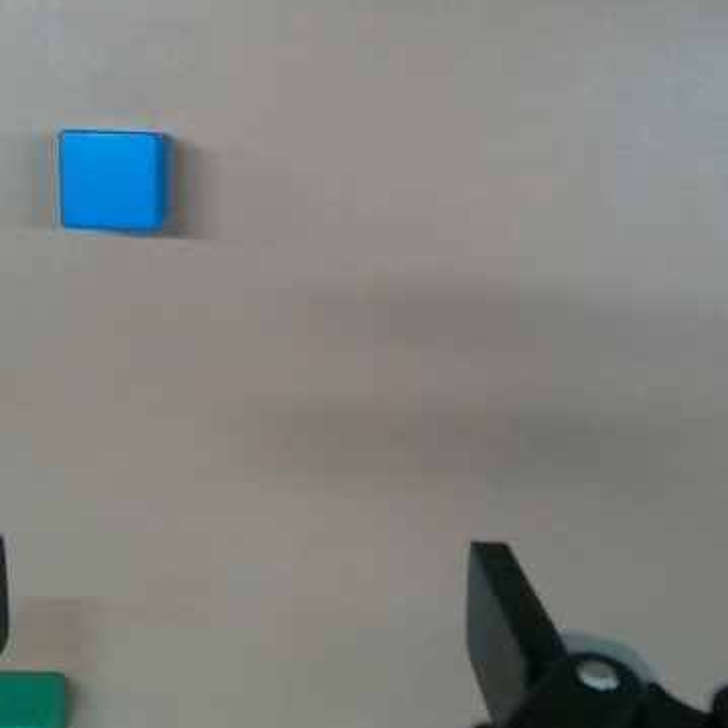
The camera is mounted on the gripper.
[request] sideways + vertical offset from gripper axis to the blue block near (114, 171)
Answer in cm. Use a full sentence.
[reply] The sideways and vertical offset from the gripper's axis to the blue block near (114, 171) is 7.7 centimetres left and 8.4 centimetres up.
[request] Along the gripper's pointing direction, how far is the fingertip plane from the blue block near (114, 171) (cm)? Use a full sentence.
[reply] The gripper's remaining advance to be level with the blue block near (114, 171) is 23.6 centimetres.
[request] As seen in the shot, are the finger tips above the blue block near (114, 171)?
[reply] No.
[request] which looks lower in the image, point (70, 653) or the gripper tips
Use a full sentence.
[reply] In the image, point (70, 653) appears lower than the gripper tips.
